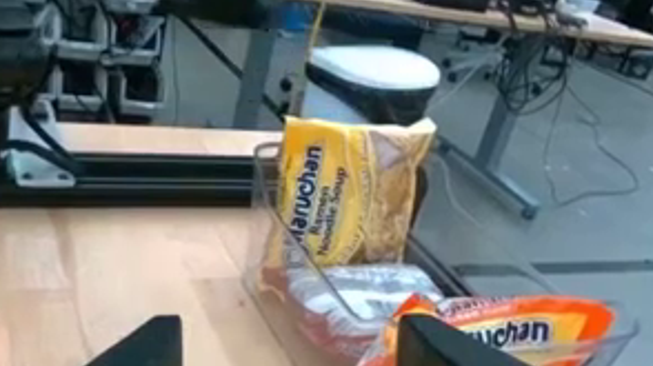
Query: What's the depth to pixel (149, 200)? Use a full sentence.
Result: Relative to the camera, pixel (149, 200) sits at a depth of 0.63 m.
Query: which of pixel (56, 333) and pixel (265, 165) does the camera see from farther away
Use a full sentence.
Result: Ranking pixel (56, 333) and pixel (265, 165) by depth, the farther comes out as pixel (265, 165).
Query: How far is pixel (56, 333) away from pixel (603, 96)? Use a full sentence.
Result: The distance of pixel (56, 333) from pixel (603, 96) is about 5.19 m.
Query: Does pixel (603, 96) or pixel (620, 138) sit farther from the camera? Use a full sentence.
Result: For pixel (603, 96) versus pixel (620, 138), the deeper object is pixel (603, 96).
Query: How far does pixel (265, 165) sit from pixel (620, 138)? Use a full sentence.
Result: The Euclidean distance from pixel (620, 138) to pixel (265, 165) measures 4.22 m.
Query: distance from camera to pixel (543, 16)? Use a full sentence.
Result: The z-distance from the camera to pixel (543, 16) is 2.71 m.
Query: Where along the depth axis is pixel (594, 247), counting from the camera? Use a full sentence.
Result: The estimated depth of pixel (594, 247) from the camera is 2.95 m.
